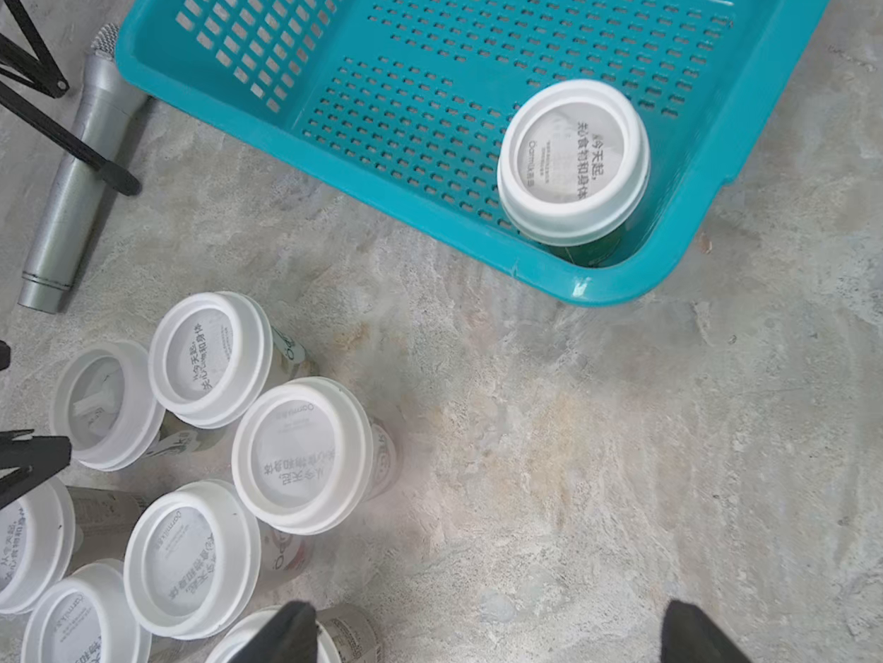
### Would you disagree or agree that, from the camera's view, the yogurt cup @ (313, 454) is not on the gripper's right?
agree

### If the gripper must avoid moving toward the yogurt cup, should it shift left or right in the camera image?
right

